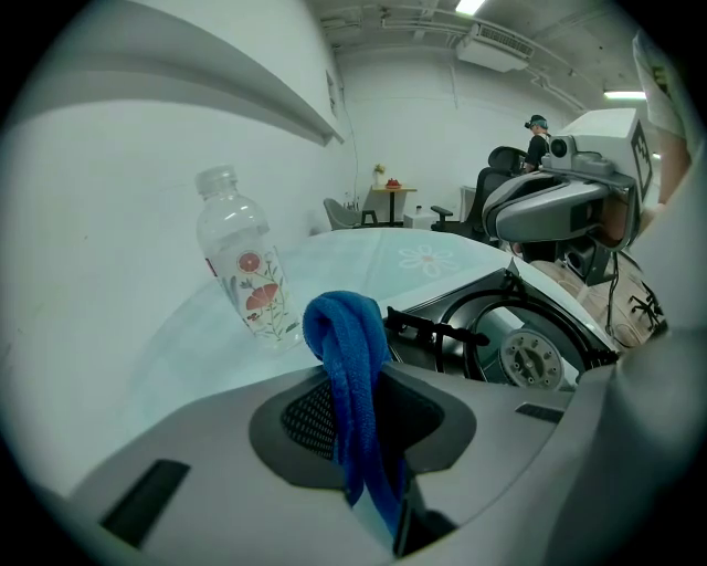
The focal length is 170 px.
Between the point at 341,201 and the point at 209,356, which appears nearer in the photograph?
the point at 209,356

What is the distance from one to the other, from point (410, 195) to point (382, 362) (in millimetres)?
3023

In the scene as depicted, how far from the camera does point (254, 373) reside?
0.199 m

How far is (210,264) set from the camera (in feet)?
0.432

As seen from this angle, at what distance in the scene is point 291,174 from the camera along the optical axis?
95.3 cm

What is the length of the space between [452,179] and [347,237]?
2857 mm

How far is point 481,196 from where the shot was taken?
33.28 inches

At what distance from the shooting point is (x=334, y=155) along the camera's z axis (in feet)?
6.439

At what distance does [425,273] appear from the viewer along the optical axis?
349mm

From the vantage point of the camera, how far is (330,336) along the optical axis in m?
0.096

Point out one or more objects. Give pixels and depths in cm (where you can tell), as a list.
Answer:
- bottle (245, 265): 14.5 cm
- cloth (351, 376): 8.2 cm
- burner (531, 357)

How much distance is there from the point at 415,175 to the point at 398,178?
0.971 ft

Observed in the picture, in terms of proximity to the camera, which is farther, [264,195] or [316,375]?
[264,195]

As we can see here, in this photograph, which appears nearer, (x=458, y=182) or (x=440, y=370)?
(x=440, y=370)

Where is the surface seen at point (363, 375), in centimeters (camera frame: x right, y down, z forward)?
(0.6, 5.0, 8.3)

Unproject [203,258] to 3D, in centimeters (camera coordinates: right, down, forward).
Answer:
(-46.4, -7.7, 41.3)

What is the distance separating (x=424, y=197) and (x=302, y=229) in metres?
2.343

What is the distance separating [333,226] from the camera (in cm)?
116.3
